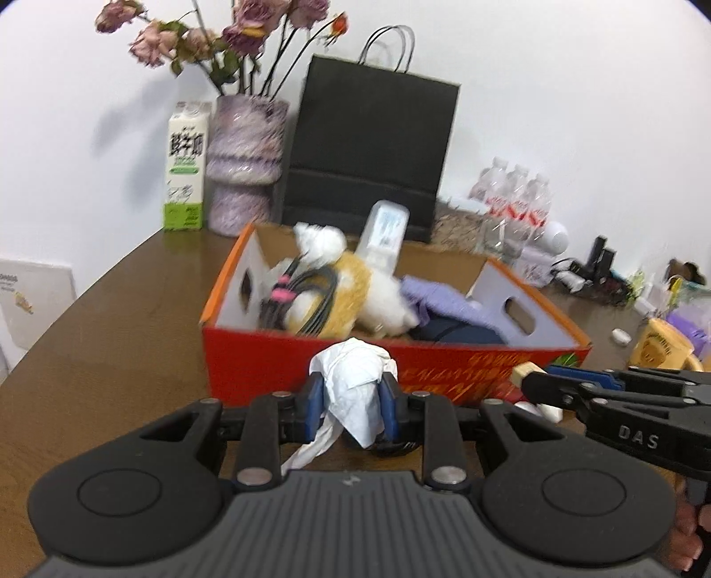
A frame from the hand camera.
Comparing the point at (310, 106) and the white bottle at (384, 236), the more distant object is the point at (310, 106).
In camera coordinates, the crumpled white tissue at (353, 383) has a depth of 140 millimeters.
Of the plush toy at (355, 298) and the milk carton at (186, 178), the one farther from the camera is the milk carton.
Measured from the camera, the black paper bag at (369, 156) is 507 millimeters away.
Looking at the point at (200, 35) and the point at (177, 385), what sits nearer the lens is the point at (177, 385).
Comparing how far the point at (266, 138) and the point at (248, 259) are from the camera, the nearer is the point at (248, 259).
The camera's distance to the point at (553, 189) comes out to 666 millimeters.
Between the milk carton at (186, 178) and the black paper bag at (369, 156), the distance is 315 millimeters.
